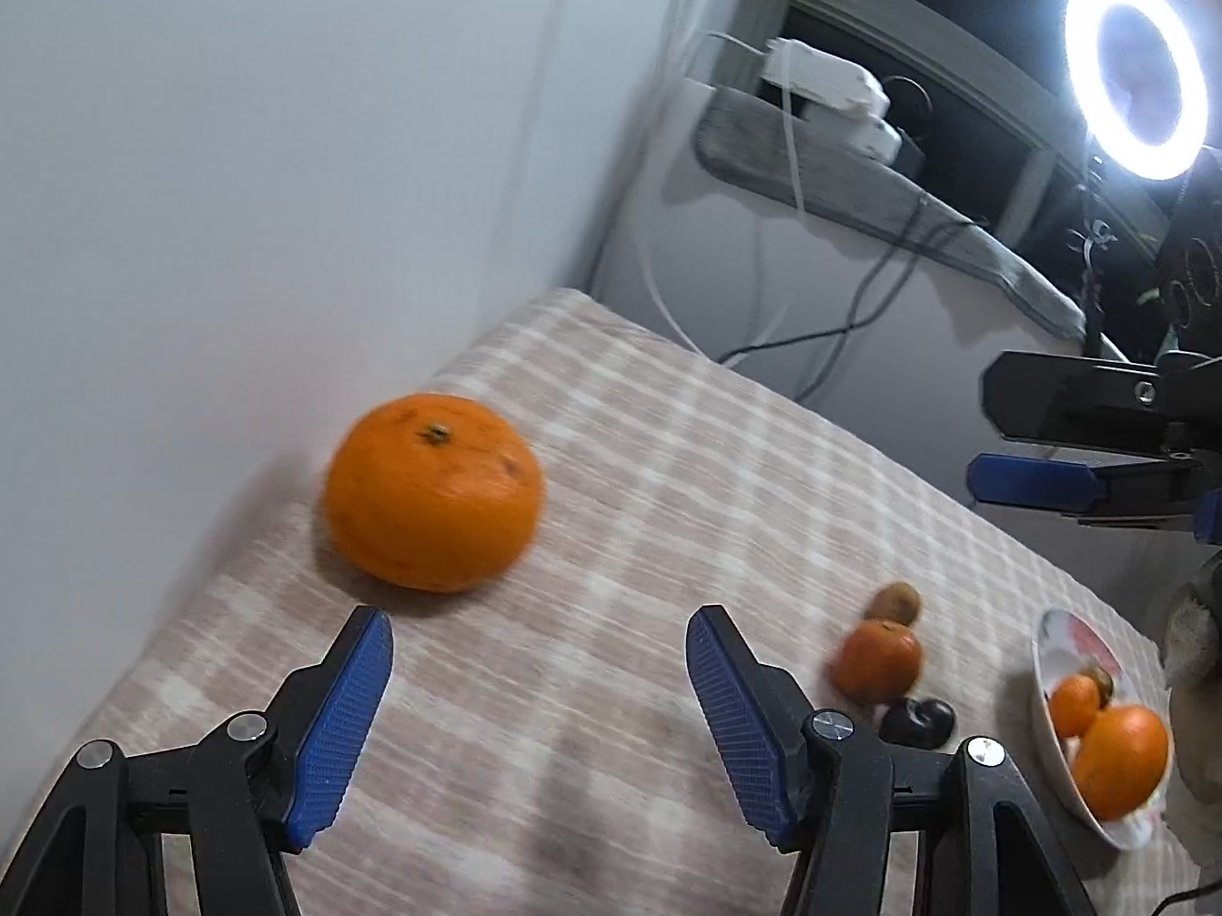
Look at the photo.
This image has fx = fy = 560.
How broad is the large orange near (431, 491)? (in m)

0.068 meters

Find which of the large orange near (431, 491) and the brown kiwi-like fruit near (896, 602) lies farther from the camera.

the brown kiwi-like fruit

